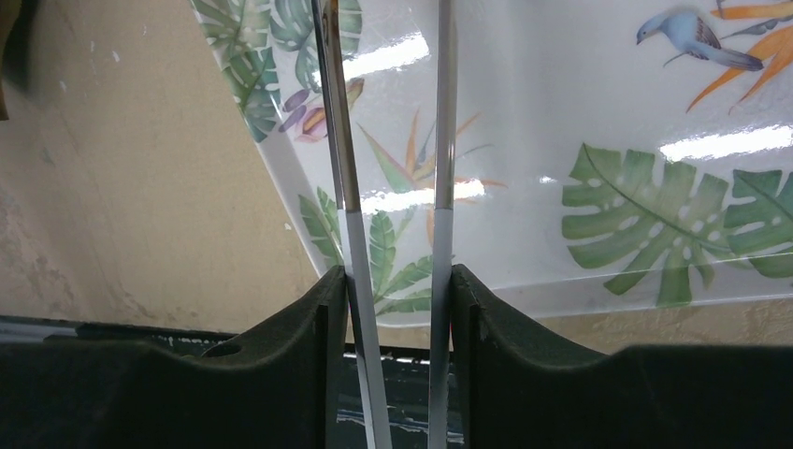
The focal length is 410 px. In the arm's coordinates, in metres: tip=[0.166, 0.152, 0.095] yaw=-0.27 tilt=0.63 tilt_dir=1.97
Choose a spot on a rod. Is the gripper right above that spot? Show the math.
Rod: pixel (367, 320)
Going straight down, the gripper lands at: (462, 204)
Offset right in the image ≈ -0.003 m
Offset up in the image ≈ -0.008 m
Image right, in the arm's axes = (cos(yaw), sin(yaw)) = (cos(-0.27), sin(-0.27)) = (0.964, -0.267)
Image up, in the arm's axes = (-sin(yaw), cos(yaw)) = (0.267, 0.964)
Move = offset right × image right + offset up × image up = -0.003 × (0.964, -0.267) + (-0.008) × (0.267, 0.964) = (-0.005, -0.007) m
Target = tip + move = (0.166, 0.152) + (-0.005, -0.007) = (0.161, 0.145) m
Length of the move = √((-0.005)² + (-0.007)²) = 0.009 m
Lined up (within 0.02 m)? 0.009 < 0.02, so yes
